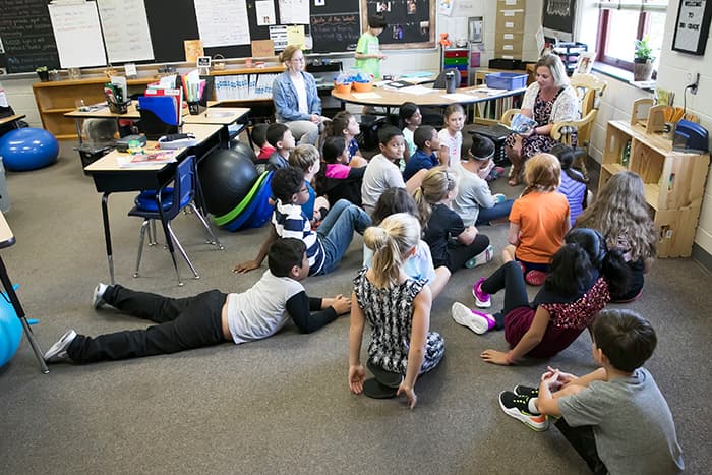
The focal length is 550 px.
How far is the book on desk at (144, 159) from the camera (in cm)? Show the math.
Edges: (117, 163), (178, 154)
Physical span ≈ 38.8 cm
Span in the image = √((178 − 117)² + (163 − 154)²) = 62 px
Depth = focal length × physical span ÷ span in the image = 550 × 38.8 ÷ 62 = 344.2 cm
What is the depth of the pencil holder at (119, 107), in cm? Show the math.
Edges: (108, 105), (131, 104)
Physical span ≈ 22.2 cm
Span in the image = √((131 − 108)² + (105 − 104)²) = 23 px
Depth = focal length × physical span ÷ span in the image = 550 × 22.2 ÷ 23 = 530.9 cm
